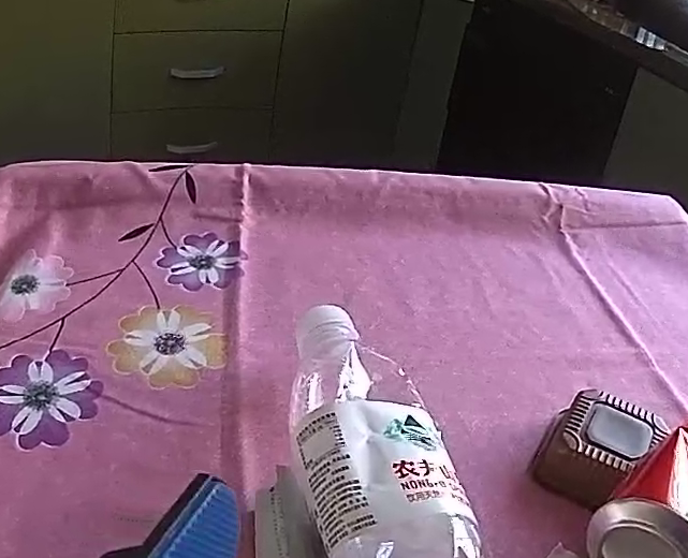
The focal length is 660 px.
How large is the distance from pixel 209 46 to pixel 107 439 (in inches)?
60.32

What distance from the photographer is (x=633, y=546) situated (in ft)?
0.782

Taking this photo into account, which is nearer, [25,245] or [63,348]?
[63,348]

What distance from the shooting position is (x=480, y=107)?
1.566 m

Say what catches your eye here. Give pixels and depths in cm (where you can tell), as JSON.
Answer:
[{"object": "desk", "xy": [513, 262], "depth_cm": 49.6}, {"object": "water bottle", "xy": [374, 455]}]

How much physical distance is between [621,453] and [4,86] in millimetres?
1707

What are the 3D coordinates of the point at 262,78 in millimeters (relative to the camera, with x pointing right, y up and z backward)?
(-242, 544, -1765)

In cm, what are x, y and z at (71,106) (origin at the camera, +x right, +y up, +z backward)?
(-74.5, 44.7, -162.0)

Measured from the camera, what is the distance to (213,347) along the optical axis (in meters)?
0.383

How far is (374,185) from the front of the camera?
52.8 centimetres

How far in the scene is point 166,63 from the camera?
5.419 ft

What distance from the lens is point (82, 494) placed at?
0.943ft

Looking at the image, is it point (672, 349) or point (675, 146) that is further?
point (675, 146)

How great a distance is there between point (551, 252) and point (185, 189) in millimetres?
295

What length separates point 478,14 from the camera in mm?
1529

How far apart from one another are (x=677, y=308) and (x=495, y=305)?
15.9 centimetres

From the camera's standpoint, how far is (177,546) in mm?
94

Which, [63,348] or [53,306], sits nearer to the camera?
[63,348]
